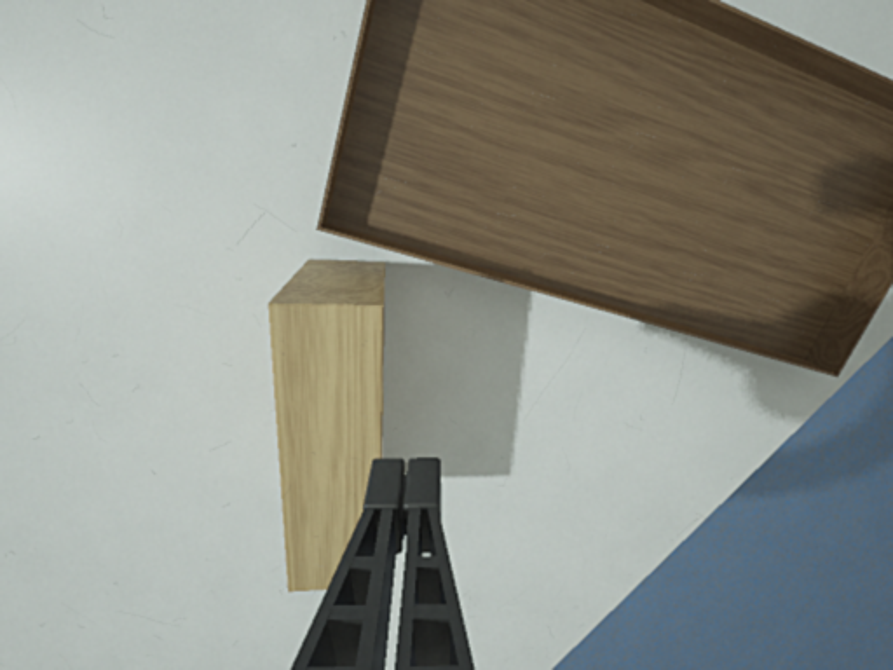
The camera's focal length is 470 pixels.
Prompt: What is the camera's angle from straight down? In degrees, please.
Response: 20°

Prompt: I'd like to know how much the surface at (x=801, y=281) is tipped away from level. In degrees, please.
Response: 0°

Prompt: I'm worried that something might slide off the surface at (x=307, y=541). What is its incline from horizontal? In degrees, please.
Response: 0°

